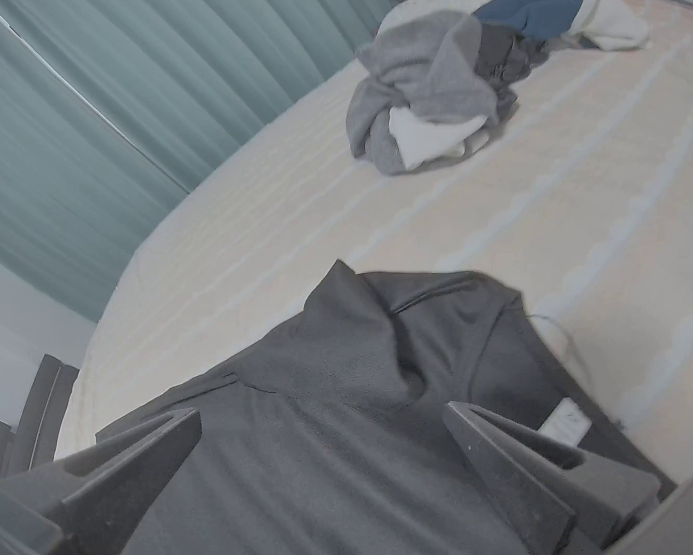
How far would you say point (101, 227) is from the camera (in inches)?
50.84

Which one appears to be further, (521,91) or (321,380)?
(521,91)

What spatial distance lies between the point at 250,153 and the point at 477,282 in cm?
88.9

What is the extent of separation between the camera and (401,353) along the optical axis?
18.1cm

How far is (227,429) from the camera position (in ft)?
0.704

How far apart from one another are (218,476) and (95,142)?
5.723 feet

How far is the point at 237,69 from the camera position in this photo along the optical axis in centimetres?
103.9

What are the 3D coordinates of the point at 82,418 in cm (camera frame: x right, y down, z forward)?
(-64.8, 36.1, 42.8)

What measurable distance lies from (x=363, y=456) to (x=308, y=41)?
1.559 meters

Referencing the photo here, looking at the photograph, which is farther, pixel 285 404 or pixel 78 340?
pixel 78 340

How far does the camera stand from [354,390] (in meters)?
0.181

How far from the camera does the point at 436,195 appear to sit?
0.257 metres

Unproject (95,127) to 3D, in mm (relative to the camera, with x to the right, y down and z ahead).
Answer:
(-1317, -817, 937)

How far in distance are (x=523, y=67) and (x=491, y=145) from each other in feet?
0.623

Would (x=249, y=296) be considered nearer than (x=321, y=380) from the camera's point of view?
No

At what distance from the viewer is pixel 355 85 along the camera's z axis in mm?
657

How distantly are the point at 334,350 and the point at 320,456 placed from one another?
7.6 cm

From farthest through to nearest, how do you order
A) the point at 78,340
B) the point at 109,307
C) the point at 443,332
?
1. the point at 78,340
2. the point at 109,307
3. the point at 443,332

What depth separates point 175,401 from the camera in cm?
26.8

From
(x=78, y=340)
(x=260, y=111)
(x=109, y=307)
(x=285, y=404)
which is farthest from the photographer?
(x=78, y=340)

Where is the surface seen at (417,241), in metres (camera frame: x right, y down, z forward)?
(0.063, -0.032, 0.237)

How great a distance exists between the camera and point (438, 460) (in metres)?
0.133

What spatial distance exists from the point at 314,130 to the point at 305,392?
1.903ft
